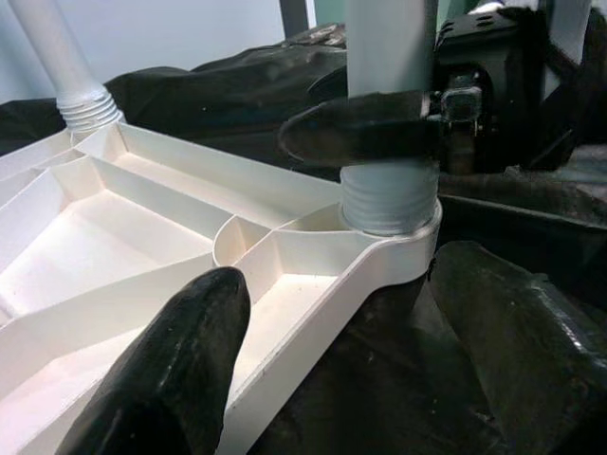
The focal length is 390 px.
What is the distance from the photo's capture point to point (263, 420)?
15.3 centimetres

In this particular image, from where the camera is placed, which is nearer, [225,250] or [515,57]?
[515,57]

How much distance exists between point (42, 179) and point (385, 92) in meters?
0.270

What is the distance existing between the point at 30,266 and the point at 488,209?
299 millimetres

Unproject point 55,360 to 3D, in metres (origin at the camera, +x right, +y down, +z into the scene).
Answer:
(-0.127, 0.068, 0.194)

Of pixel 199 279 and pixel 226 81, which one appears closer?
pixel 199 279

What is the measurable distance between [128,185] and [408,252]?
0.219 meters

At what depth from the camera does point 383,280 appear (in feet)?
0.665

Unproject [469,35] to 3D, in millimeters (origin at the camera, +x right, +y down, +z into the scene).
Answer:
(58, -69, 139)

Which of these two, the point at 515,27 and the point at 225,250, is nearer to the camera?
the point at 515,27

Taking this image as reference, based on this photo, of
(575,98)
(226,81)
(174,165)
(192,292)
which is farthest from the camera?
(226,81)

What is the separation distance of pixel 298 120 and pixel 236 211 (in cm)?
13.0

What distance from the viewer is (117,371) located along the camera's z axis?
0.204ft

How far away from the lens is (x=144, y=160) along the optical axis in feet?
1.189

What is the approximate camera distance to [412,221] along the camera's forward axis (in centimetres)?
18.9

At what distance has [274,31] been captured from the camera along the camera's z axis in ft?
2.456

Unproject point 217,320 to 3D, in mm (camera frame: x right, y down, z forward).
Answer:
(-17, 18, 75)

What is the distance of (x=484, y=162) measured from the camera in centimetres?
15.1

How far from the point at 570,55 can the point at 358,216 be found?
105 millimetres

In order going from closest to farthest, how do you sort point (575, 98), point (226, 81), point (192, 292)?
1. point (192, 292)
2. point (575, 98)
3. point (226, 81)

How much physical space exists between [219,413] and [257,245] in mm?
128

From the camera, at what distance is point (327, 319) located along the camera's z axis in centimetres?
17.2

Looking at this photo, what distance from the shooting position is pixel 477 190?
262 millimetres
